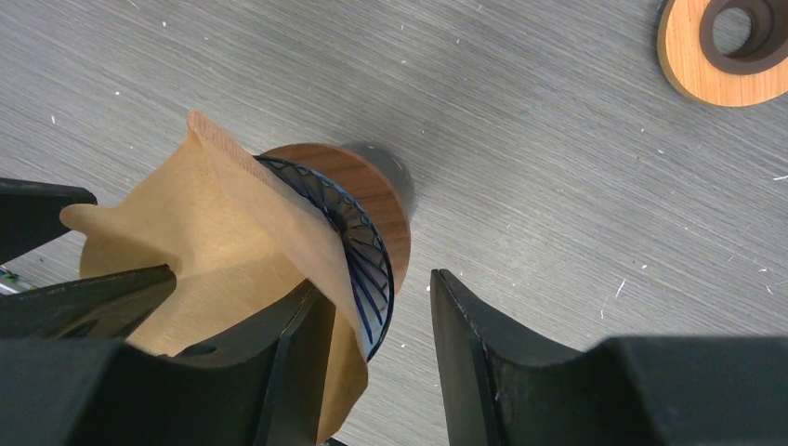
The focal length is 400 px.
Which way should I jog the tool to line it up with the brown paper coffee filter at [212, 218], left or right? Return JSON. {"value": "left"}
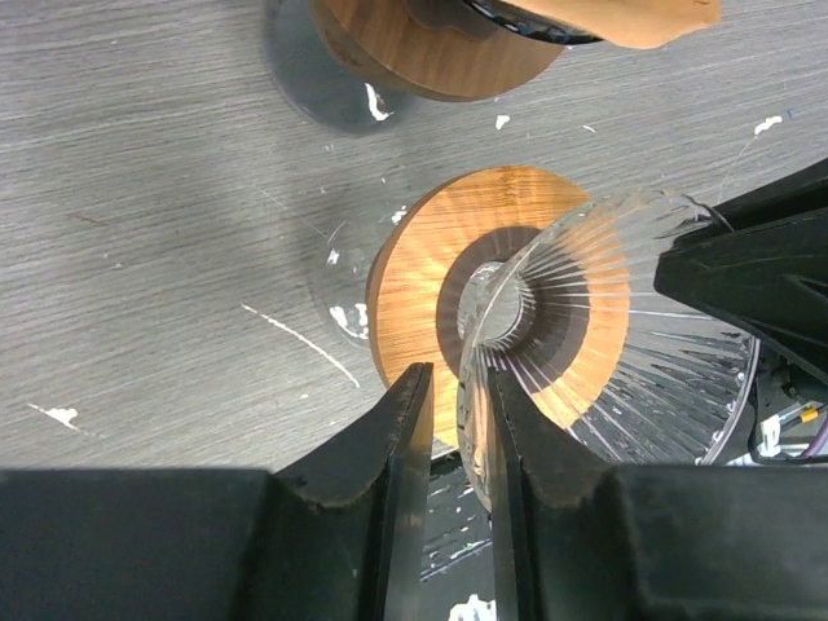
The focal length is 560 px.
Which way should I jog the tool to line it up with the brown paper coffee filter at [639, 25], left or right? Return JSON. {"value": "right"}
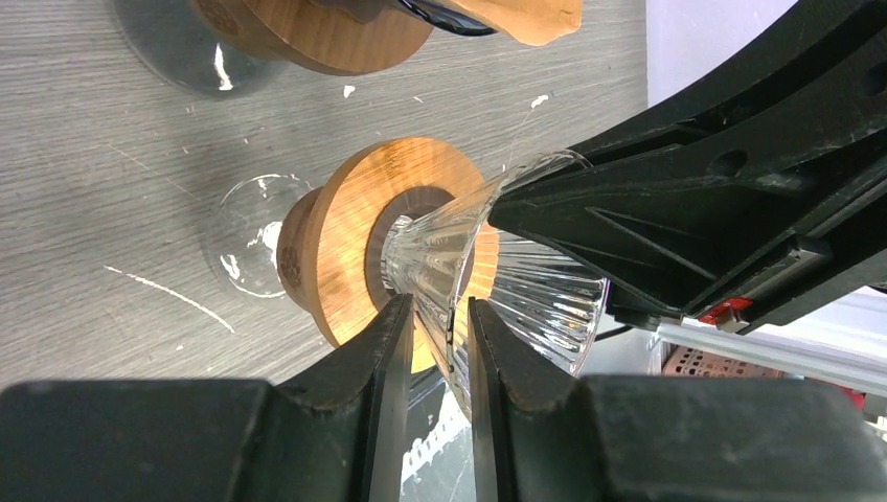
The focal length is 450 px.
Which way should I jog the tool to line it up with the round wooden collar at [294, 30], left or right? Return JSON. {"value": "left"}
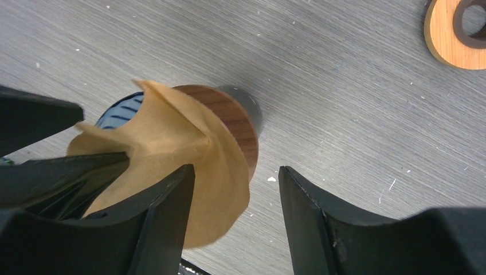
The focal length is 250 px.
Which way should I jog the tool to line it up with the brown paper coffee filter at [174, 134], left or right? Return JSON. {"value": "left"}
